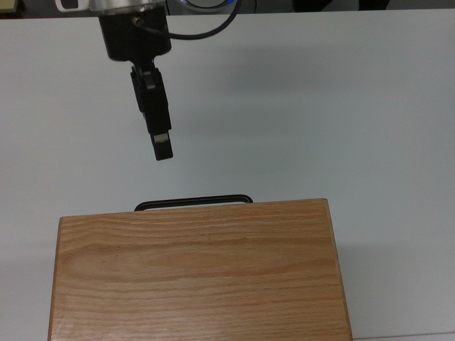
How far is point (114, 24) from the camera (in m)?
0.458
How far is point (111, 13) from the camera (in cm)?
46.2
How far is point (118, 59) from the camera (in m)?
0.477
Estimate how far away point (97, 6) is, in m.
0.448
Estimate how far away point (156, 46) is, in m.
0.477
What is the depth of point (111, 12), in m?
0.461
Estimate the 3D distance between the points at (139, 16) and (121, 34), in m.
0.054
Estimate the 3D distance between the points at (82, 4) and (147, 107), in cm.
13.4
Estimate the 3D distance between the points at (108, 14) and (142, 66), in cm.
6.5
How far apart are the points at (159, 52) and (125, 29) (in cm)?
4.4
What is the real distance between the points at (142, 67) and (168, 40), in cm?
4.8
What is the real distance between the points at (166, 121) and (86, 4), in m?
0.152
